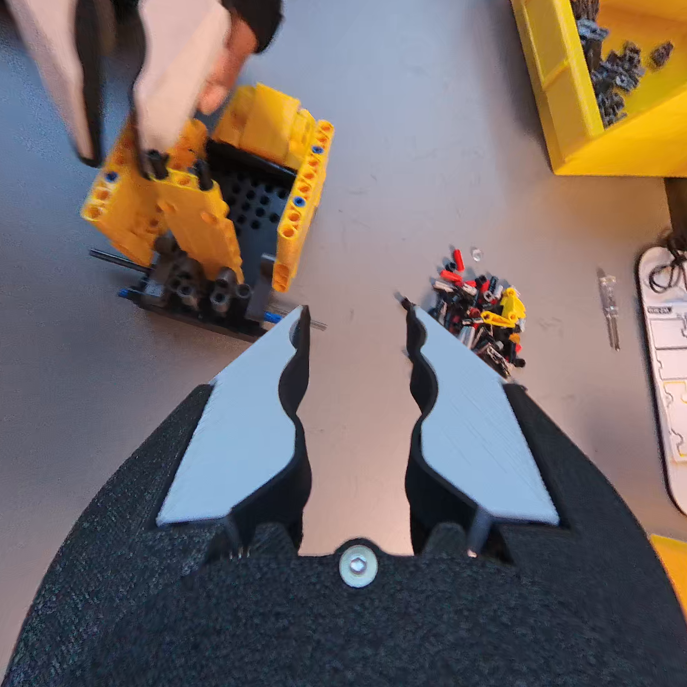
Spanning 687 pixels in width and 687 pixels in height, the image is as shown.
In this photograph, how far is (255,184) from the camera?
20.0cm

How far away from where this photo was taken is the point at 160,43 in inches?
4.75

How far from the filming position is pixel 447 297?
9.22 inches

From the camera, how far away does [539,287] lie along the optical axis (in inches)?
10.28

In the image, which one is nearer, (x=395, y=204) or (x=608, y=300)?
(x=395, y=204)

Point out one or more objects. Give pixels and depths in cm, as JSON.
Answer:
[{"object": "yellow-and-black brick model", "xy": [236, 200], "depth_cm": 19.4}, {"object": "grey table", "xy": [396, 67], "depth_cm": 26.3}]

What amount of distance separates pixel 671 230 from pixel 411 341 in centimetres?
34.8

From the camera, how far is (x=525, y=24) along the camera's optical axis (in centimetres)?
28.2

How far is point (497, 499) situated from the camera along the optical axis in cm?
6.3

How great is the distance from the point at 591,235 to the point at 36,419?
40.0 cm

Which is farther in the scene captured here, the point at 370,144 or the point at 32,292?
the point at 370,144

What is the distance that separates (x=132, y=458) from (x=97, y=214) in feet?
0.371

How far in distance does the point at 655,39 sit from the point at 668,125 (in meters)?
0.230

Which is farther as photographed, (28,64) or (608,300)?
(608,300)

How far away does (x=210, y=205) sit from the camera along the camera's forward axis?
13.6 cm

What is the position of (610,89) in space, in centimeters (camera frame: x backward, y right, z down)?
(-28.3, 23.0, -21.8)

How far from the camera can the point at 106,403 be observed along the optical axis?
0.188 meters

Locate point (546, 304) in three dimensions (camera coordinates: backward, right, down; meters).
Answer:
(-0.260, 0.160, -0.031)
